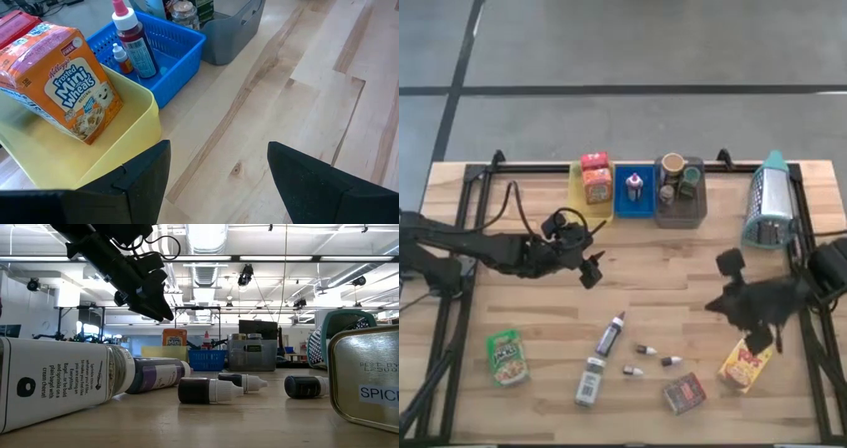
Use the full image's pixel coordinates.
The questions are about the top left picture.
Query: Which is closer to the manipulator's fingertips, the yellow tray near (81, 155) or the orange box near (71, 90)?
Result: The orange box
